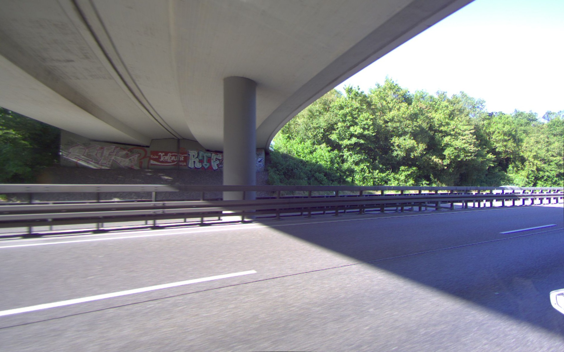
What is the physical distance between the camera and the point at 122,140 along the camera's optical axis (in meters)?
27.5

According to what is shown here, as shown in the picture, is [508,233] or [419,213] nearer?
[508,233]

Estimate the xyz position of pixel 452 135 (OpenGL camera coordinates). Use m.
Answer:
(24.24, 5.93, -41.60)

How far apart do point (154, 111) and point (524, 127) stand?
265 feet

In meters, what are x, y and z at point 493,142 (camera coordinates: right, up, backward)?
(36.63, 6.07, -50.63)

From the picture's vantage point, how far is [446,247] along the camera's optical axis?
6.38 metres

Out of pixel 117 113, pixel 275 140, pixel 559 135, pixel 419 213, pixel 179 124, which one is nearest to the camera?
pixel 419 213

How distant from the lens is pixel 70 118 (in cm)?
1827

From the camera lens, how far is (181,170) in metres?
28.8

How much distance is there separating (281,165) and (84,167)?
1882 centimetres

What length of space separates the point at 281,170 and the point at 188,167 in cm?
1007

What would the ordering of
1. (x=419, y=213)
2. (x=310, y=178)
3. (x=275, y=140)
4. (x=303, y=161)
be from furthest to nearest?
(x=275, y=140) > (x=303, y=161) > (x=310, y=178) > (x=419, y=213)

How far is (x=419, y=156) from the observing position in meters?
41.1

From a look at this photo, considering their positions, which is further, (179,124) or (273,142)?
(273,142)

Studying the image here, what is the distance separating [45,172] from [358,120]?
105ft

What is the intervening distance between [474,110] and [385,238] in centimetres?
5631

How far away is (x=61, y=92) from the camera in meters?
13.2

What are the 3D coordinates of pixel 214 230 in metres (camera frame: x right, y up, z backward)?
(-1.81, -1.31, -7.55)

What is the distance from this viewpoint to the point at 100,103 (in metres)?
17.0

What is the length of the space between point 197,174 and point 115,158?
744cm

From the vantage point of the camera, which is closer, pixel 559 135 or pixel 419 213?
pixel 419 213

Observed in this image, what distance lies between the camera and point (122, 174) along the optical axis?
25442mm

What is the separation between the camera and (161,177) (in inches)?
1049
